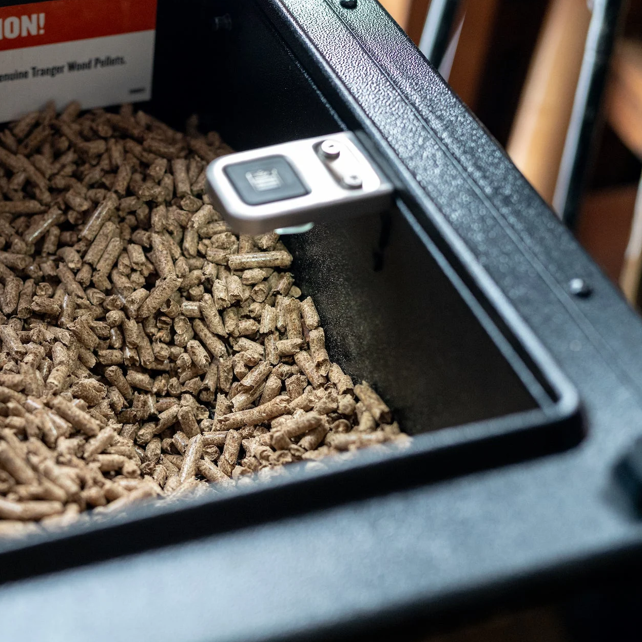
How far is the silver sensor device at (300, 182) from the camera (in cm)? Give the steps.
Endpoints: (213, 206), (382, 175)
Actual size ≈ 6.3 cm
Size in the image = √((382 − 213)² + (206 − 175)²) = 172 px
Focal length ≈ 1590 px
Distance from the camera = focal length × actual size ÷ size in the image = 1590 × 6.3 ÷ 172 = 58.2 cm
